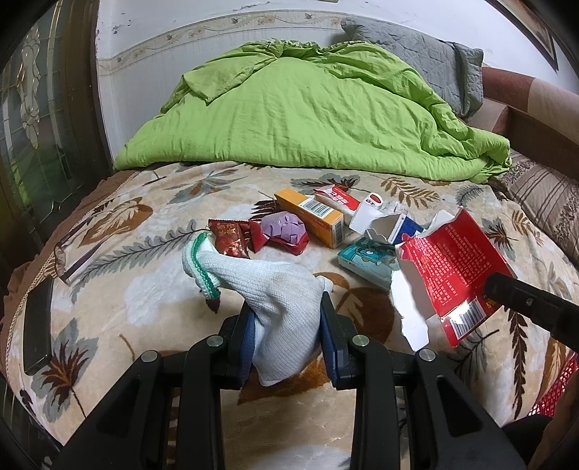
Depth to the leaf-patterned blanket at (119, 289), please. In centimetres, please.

Roughly 20.7 centimetres from the viewpoint.

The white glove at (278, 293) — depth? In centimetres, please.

It's about 8.9 centimetres away.

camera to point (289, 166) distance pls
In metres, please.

Roughly 0.506 metres.

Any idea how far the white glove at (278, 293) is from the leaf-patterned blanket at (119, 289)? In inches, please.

Roughly 9.2 inches.

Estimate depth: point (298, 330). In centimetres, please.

I'd say 8.6 centimetres.

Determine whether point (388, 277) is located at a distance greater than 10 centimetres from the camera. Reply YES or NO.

YES.

